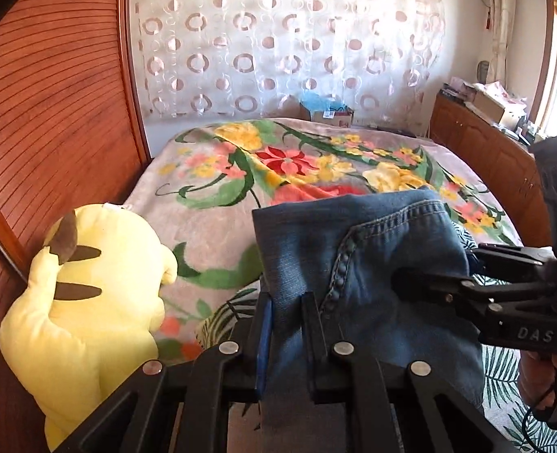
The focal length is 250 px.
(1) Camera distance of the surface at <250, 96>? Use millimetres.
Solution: Roughly 1583 mm.
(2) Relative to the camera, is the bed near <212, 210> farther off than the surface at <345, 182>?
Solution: no
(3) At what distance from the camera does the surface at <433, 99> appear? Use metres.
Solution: Roughly 1.574 m.
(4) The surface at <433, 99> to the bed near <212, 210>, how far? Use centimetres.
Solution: I'd say 198.3 cm.
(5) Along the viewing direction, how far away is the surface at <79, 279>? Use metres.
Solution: It's 0.260 m away.
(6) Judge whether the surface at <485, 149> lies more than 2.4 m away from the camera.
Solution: no
